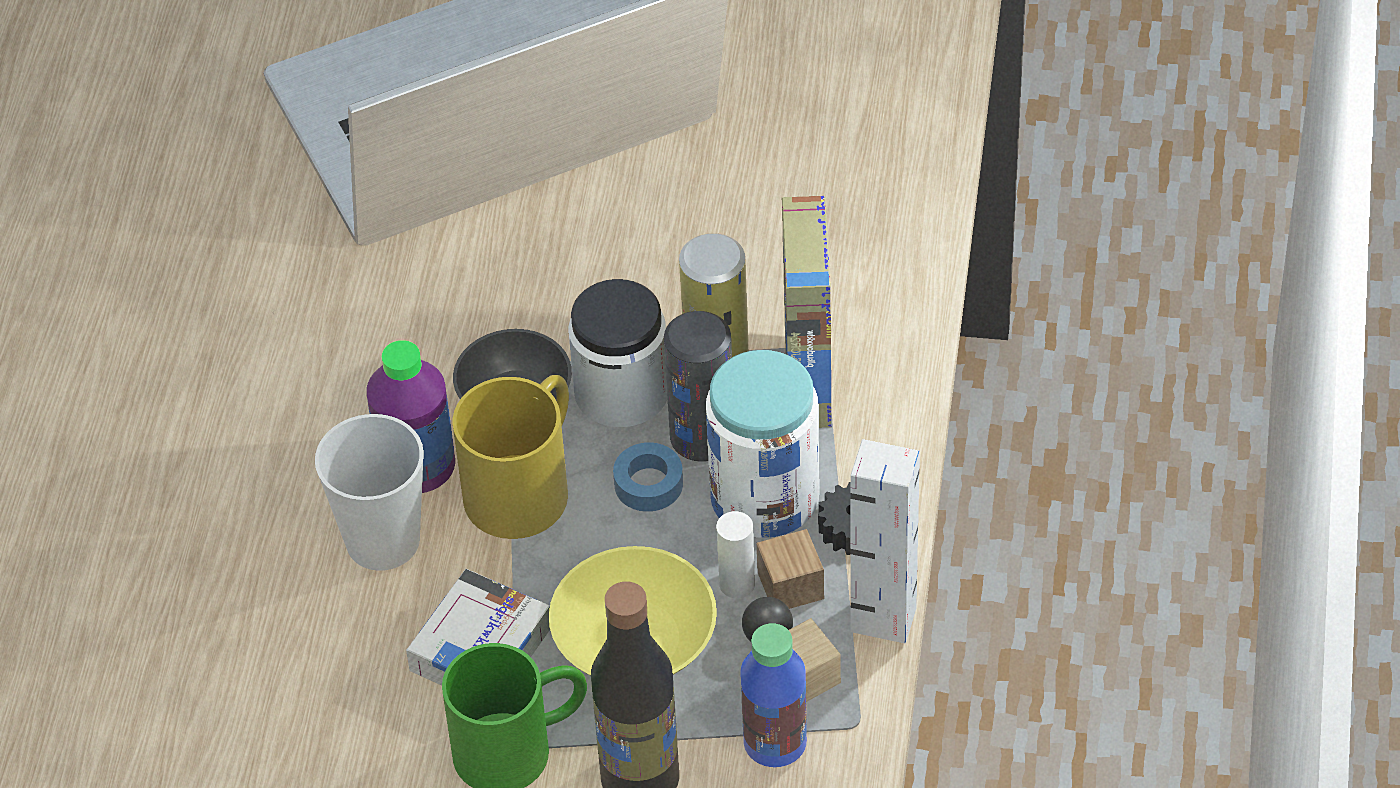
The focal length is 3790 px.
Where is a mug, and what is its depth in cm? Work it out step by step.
Pixel: (512, 455)
Edges: (511, 377), (511, 538)
Size in pixels = 538 − 377 = 161 px
Actual size ≈ 12.8 cm
Distance from the camera = focal length × actual size ÷ size in pixels = 3790 × 12.8 ÷ 161 = 301.3 cm
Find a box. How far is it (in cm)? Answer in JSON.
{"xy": [476, 624], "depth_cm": 293.2}
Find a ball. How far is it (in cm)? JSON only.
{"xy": [765, 615], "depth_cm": 291.7}
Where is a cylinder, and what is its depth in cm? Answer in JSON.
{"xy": [735, 554], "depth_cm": 293.1}
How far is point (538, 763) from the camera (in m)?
2.866
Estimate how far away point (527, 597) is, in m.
2.946
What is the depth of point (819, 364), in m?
3.016
